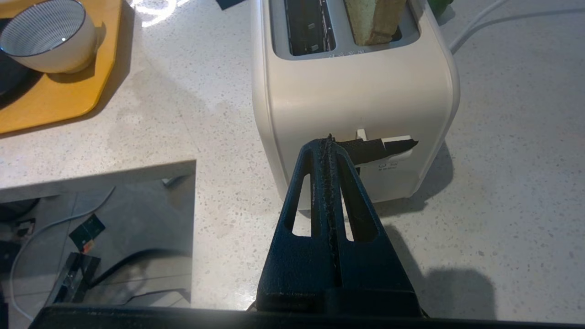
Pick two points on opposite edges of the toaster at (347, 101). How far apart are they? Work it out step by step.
True size: about 12.1 cm
Edges: (252, 101), (459, 101)
Size in the image = 459 - 252 = 207 px
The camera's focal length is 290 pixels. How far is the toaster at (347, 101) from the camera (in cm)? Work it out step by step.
Distance = focal length * true size / size in the image = 290 * 12.1 / 207 = 17.0 cm
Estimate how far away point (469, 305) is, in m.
0.262
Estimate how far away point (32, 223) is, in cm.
131.6
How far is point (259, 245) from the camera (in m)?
0.305
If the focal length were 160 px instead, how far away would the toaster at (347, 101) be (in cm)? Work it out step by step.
Distance = focal length * true size / size in the image = 160 * 12.1 / 207 = 9.4 cm
